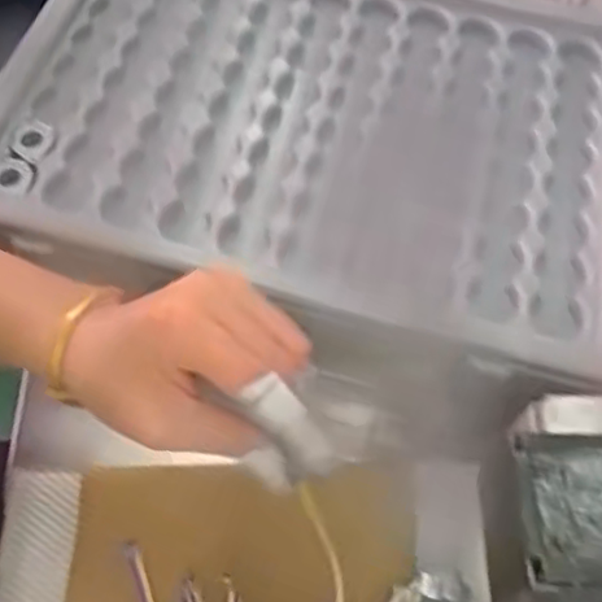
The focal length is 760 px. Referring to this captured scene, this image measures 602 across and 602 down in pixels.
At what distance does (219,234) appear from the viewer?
43.6 centimetres

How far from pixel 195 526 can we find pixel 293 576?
62mm

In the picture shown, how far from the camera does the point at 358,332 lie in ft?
1.33

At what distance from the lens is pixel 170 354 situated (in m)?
0.28

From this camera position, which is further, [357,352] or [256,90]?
[256,90]

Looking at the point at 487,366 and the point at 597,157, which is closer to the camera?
the point at 487,366

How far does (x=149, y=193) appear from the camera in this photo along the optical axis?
1.458 feet

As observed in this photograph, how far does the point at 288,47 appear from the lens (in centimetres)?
50.8

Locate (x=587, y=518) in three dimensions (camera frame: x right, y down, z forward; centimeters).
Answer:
(11.9, 9.0, 32.4)

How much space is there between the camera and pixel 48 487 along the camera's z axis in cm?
44.2

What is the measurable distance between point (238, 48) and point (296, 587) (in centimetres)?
34.0

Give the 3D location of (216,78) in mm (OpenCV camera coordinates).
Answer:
(-57, -148, 495)

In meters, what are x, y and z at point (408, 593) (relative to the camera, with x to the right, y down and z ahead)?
(0.055, 0.149, 0.402)

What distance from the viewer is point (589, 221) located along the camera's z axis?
45.0cm

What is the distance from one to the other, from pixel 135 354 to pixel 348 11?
343 mm

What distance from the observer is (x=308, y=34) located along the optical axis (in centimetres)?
52.4

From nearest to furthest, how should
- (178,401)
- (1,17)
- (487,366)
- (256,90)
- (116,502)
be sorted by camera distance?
1. (178,401)
2. (487,366)
3. (116,502)
4. (256,90)
5. (1,17)

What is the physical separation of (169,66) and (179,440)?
0.28 metres

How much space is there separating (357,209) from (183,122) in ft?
0.41

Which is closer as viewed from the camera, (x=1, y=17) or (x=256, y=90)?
(x=256, y=90)

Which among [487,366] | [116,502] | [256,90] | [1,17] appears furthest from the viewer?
[1,17]

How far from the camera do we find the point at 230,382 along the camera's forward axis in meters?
0.28

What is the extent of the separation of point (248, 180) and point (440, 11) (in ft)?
0.68
